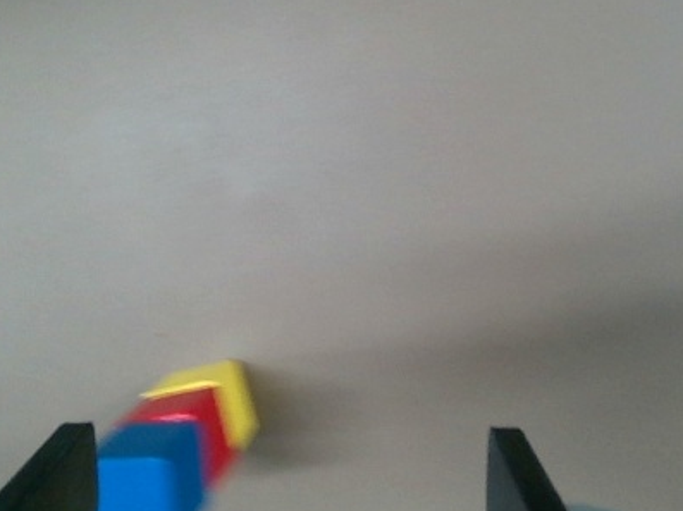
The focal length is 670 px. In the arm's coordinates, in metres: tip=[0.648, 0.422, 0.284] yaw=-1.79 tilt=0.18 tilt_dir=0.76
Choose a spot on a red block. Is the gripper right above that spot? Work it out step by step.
Red block: at (195, 405)
Spot straight below the gripper: (386, 282)
Offset right in the picture ≈ -0.109 m
Offset up in the picture ≈ -0.063 m
Picture right, in the arm's axes = (cos(yaw), sin(yaw)) = (cos(-1.79), sin(-1.79)) = (-0.217, -0.976)
Picture up, in the arm's axes = (-sin(yaw), cos(yaw)) = (0.976, -0.217)
Move = offset right · picture right + offset up · picture up = -0.109 · (-0.217, -0.976) + (-0.063) · (0.976, -0.217) = (-0.038, 0.120) m
Target = tip + move = (0.648, 0.422) + (-0.038, 0.120) = (0.610, 0.542) m
Distance to move = √((-0.038)² + 0.120²) = 0.126 m
Lined up (within 0.02 m)? 0.126 ≥ 0.02, so no
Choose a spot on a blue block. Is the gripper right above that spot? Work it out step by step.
Blue block: at (150, 461)
Spot straight below the gripper: (386, 282)
Offset right in the picture ≈ -0.106 m
Offset up in the picture ≈ -0.069 m
Picture right, in the arm's axes = (cos(yaw), sin(yaw)) = (cos(-1.79), sin(-1.79)) = (-0.217, -0.976)
Picture up, in the arm's axes = (-sin(yaw), cos(yaw)) = (0.976, -0.217)
Move = offset right · picture right + offset up · picture up = -0.106 · (-0.217, -0.976) + (-0.069) · (0.976, -0.217) = (-0.044, 0.118) m
Target = tip + move = (0.648, 0.422) + (-0.044, 0.118) = (0.604, 0.540) m
Distance to move = √((-0.044)² + 0.118²) = 0.126 m
Lined up (within 0.02 m)? 0.126 ≥ 0.02, so no
